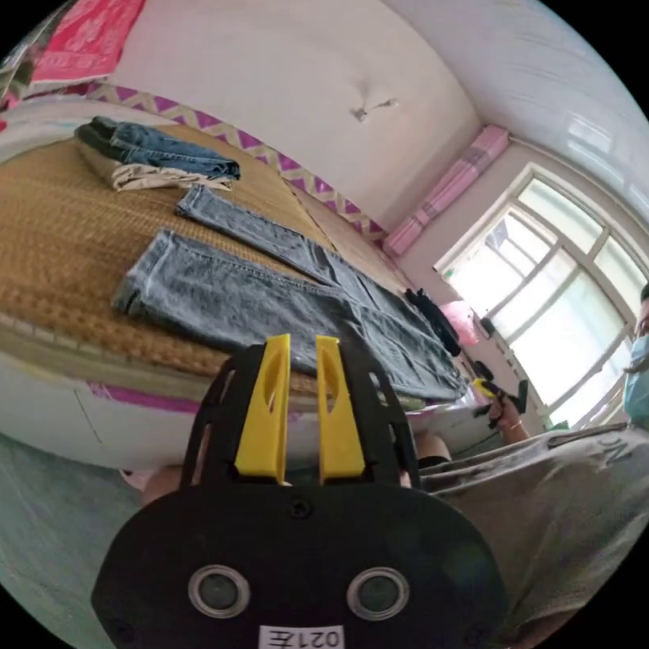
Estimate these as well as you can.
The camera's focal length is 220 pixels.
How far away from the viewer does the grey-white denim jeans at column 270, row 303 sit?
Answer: 39.7cm
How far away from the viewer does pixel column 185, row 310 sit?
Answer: 24.4cm
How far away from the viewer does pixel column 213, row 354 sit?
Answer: 24.8cm
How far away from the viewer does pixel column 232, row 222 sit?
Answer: 50.8cm
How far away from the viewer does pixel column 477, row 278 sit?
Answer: 245.7cm
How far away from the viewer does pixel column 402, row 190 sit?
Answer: 277.2cm
